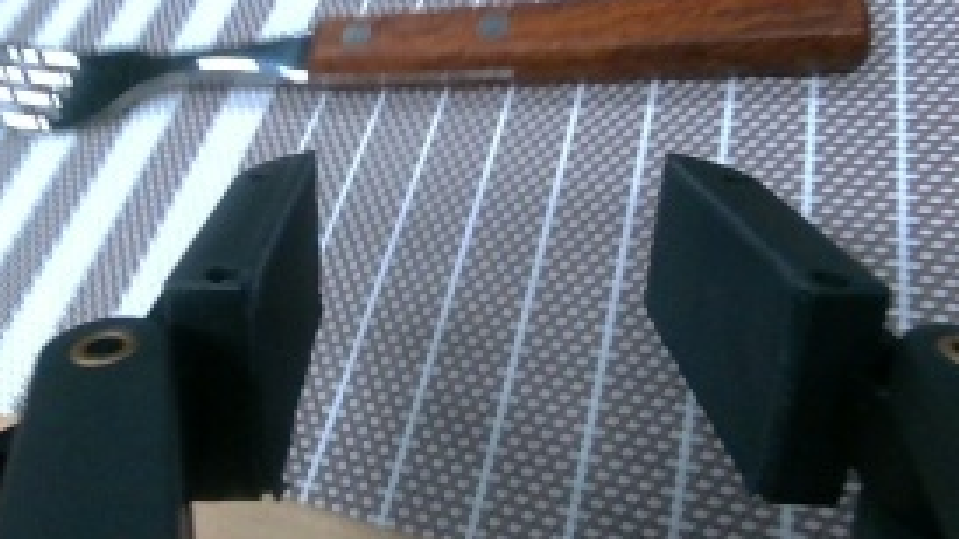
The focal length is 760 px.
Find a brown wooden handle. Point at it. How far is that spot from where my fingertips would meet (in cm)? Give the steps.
Where the fingertips would meet: at (471, 225), depth: about 11.2 cm
Brown wooden handle: at (761, 29), depth: about 12.4 cm
Forward = object depth - fingertip depth = 12.4 - 11.2 = 1.2 cm
Right of the fingertips: about 4.8 cm
Down from the fingertips: about -3.1 cm
Total distance = sqrt(forward^2 + right^2 + down^2) = sqrt(1.2^2 + 4.8^2 + (-3.1)^2) = 5.8 cm
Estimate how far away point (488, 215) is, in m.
0.130
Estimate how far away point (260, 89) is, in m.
0.162
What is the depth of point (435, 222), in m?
0.132
